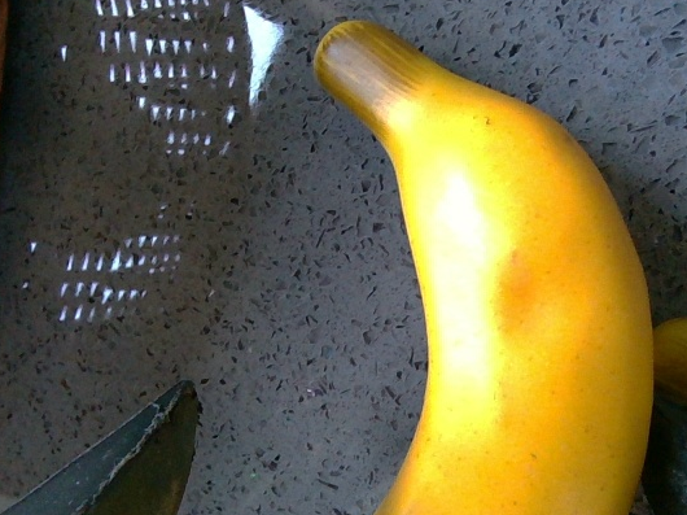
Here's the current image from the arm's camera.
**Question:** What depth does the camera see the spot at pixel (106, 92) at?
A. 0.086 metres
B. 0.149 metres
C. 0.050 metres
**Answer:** B

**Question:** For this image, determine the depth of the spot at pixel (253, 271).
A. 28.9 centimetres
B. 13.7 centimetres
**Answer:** B

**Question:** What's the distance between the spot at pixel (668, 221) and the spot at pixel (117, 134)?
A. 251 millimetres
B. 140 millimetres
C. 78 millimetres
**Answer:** B

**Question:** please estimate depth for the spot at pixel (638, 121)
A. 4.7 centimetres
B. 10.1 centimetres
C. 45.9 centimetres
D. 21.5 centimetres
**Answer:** B

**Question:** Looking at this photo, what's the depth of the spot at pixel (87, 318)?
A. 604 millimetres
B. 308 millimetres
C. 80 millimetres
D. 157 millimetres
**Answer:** D

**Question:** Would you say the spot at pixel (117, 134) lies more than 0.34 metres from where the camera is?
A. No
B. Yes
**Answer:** A

